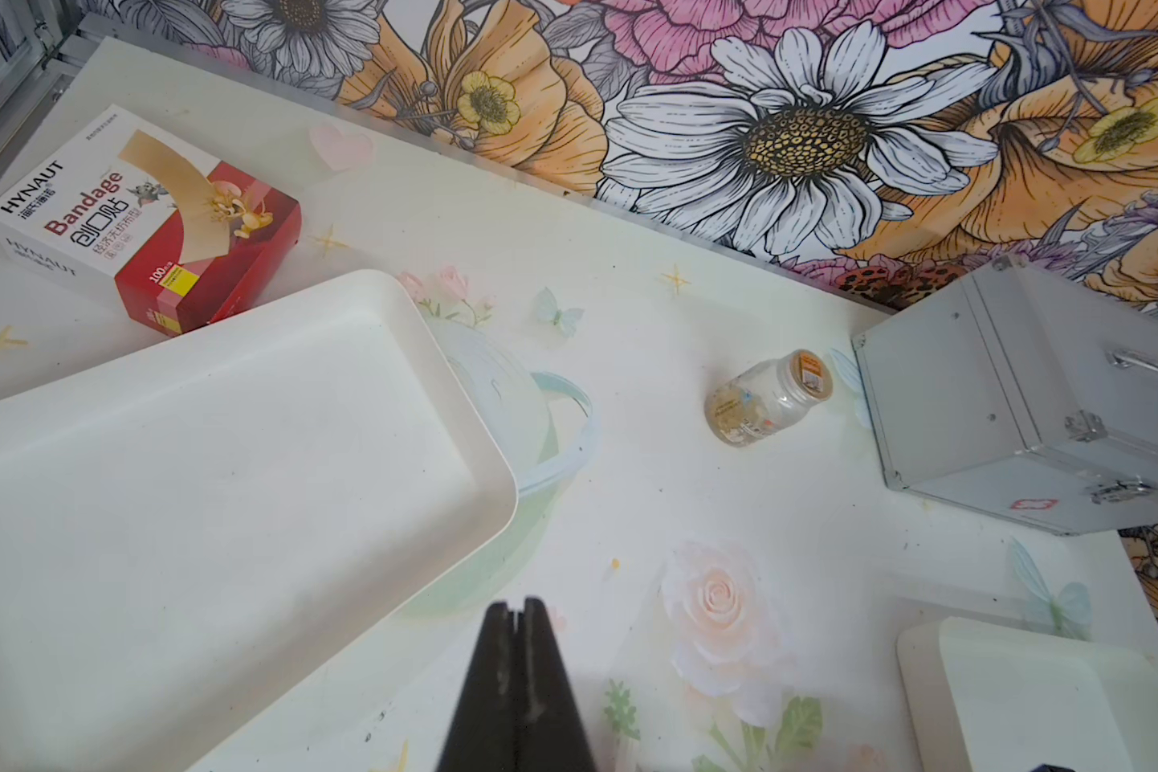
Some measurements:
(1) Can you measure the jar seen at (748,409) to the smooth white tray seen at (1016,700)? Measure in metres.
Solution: 0.332 m
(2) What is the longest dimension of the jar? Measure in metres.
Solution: 0.102 m
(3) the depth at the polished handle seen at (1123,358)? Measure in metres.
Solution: 0.447 m
